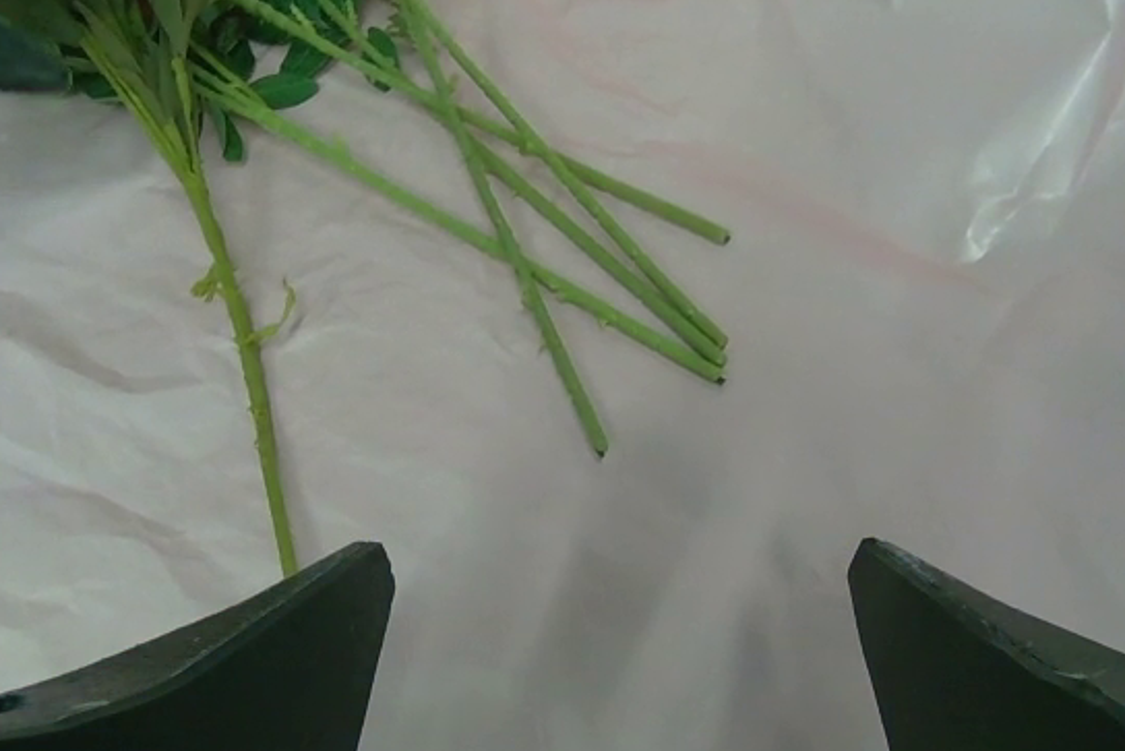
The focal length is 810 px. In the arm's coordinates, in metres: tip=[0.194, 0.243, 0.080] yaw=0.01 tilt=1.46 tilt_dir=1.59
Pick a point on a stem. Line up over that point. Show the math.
Stem: at (414, 7)
Going straight down, the gripper lands at: (649, 682)
Offset right in the image ≈ -0.093 m
Offset up in the image ≈ 0.286 m
Image right, in the arm's axes = (cos(yaw), sin(yaw)) = (cos(0.01), sin(0.01)) = (1.000, 0.010)
Image up, in the arm's axes = (-sin(yaw), cos(yaw)) = (-0.010, 1.000)
Move = offset right × image right + offset up × image up = -0.093 × (1.000, 0.010) + 0.286 × (-0.010, 1.000) = (-0.096, 0.285) m
Target = tip + move = (0.194, 0.243) + (-0.096, 0.285) = (0.098, 0.528) m
Length of the move = √((-0.096)² + 0.285²) = 0.301 m
Already lined up (within 0.02 m)? 0.301 ≥ 0.02, so no
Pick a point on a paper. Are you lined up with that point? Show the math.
Paper: at (989, 290)
Going straight down, the gripper lands at: (649, 682)
Offset right in the image ≈ 0.112 m
Offset up in the image ≈ 0.123 m
Image right, in the arm's axes = (cos(yaw), sin(yaw)) = (cos(0.01), sin(0.01)) = (1.000, 0.010)
Image up, in the arm's axes = (-sin(yaw), cos(yaw)) = (-0.010, 1.000)
Move = offset right × image right + offset up × image up = 0.112 × (1.000, 0.010) + 0.123 × (-0.010, 1.000) = (0.111, 0.124) m
Target = tip + move = (0.194, 0.243) + (0.111, 0.124) = (0.305, 0.367) m
Length of the move = √(0.111² + 0.124²) = 0.166 m
Lined up (within 0.02 m)? 0.166 ≥ 0.02, so no
